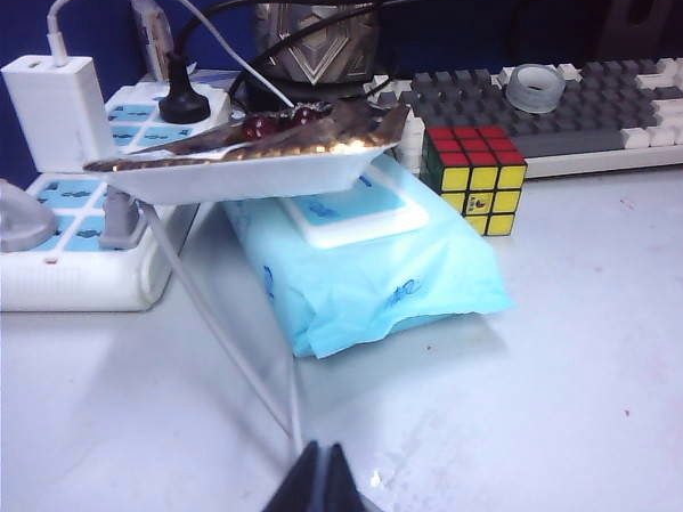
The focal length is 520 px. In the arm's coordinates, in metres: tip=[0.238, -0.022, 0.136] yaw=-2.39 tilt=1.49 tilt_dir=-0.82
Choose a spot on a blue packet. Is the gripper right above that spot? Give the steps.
Blue packet: pixel (371, 266)
Going straight down, the gripper lands: below the picture
Gap right in the picture ≈ 0.007 m
Gap up in the picture ≈ 0.142 m
Picture right, in the arm's axes = (cos(yaw), sin(yaw)) = (cos(-2.39), sin(-2.39)) = (-0.731, -0.683)
Picture up, in the arm's axes = (-sin(yaw), cos(yaw)) = (0.683, -0.731)
Move = gap right × picture right + gap up × picture up = 0.007 × (-0.731, -0.683) + 0.142 × (0.683, -0.731) = (0.092, -0.109) m
New position = tip + move = (0.238, -0.022) + (0.092, -0.109) = (0.330, -0.131) m
Distance to move = √(0.092² + (-0.109)²) = 0.143 m
Lined up (within 0.02 m)? 0.143 ≥ 0.02, so no
